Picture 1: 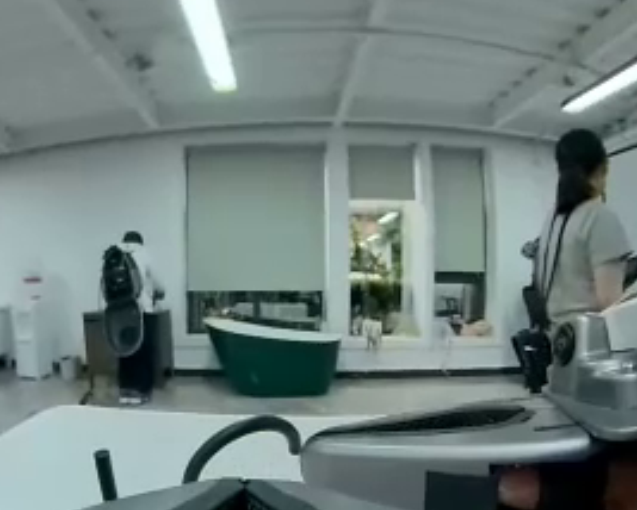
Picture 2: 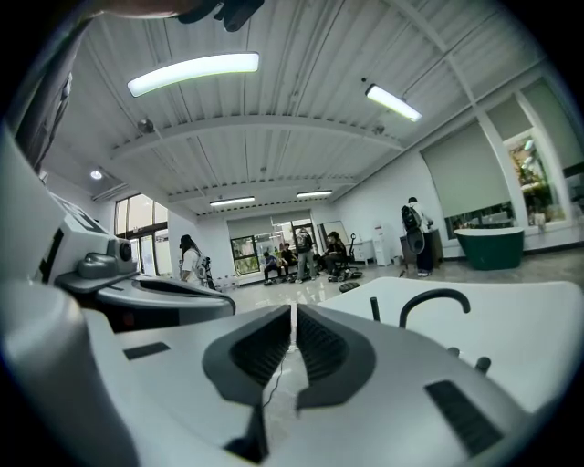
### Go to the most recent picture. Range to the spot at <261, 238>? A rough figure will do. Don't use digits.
five hundred twenty centimetres

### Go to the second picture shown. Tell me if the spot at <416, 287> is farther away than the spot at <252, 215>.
no

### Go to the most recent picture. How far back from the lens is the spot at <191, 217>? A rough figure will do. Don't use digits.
four hundred twenty-three centimetres

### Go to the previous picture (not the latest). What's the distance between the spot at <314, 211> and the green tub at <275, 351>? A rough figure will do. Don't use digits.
one hundred sixty-nine centimetres

